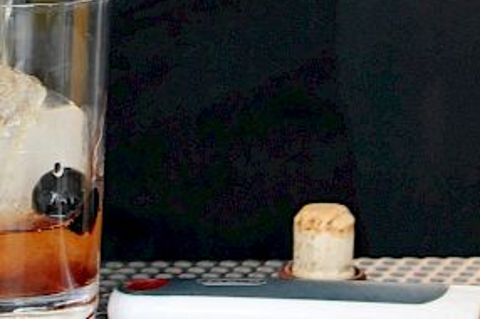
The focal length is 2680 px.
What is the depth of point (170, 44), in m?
1.169
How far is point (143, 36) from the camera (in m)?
1.162
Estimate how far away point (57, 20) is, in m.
0.785
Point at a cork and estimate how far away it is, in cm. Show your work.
Position in the image: (324, 242)
Opposite edges: (323, 279), (324, 203)
Size in the image = √((324 - 323)² + (279 - 203)²) = 76 px
Physical size ≈ 2.4 cm
Distance from the camera = focal length × physical size / size in the image = 2680 × 2.4 / 76 = 84.6 cm
